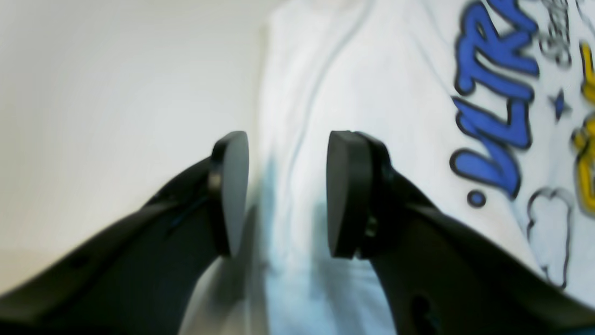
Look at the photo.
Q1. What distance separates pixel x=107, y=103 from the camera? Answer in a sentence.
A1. I'd say 172mm.

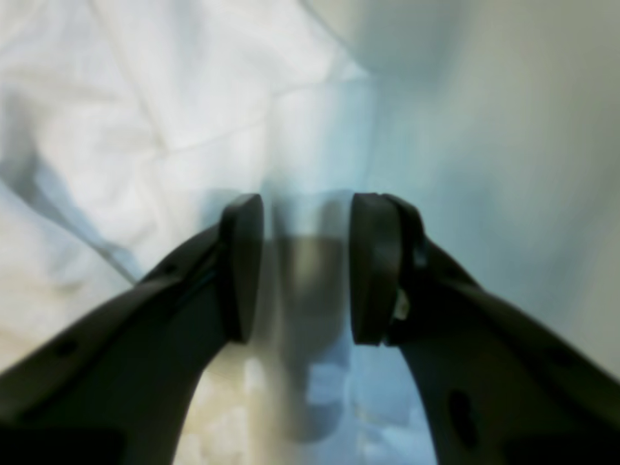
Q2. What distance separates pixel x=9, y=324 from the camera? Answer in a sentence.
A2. I'd say 132mm.

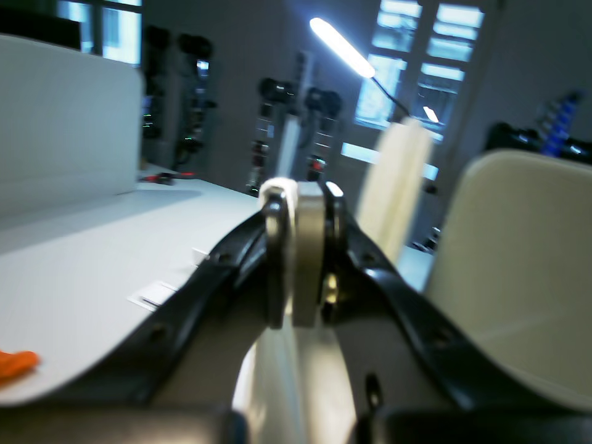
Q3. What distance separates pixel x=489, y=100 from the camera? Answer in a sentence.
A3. I'd say 1754mm.

